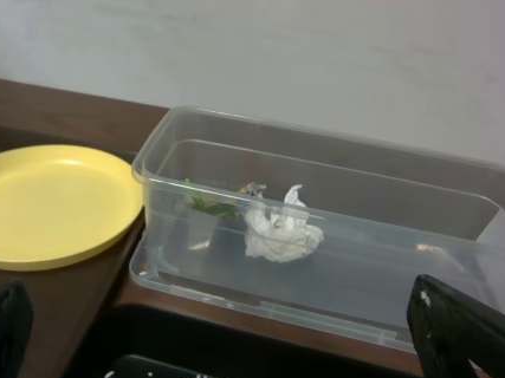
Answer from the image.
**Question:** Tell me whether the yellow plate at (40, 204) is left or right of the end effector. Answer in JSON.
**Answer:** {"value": "left"}

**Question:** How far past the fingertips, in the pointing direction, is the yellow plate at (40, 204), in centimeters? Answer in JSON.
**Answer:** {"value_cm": 25.3}

